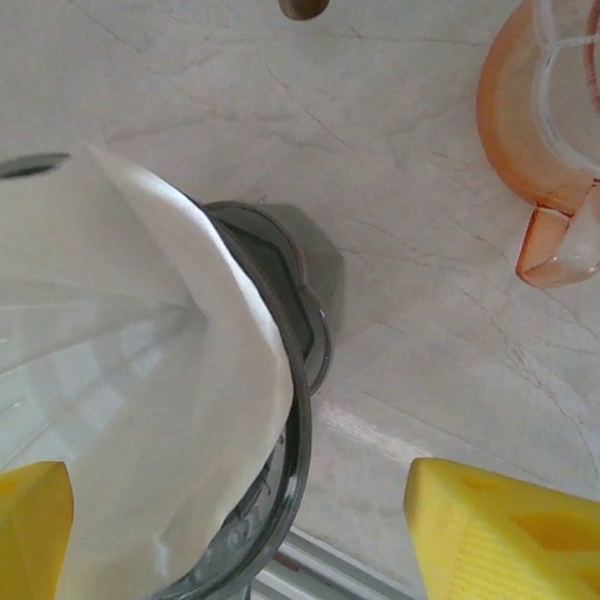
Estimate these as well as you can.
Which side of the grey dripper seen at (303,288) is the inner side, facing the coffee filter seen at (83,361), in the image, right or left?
left
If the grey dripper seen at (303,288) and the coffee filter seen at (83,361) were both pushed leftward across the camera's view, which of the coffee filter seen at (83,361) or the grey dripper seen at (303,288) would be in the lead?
the coffee filter
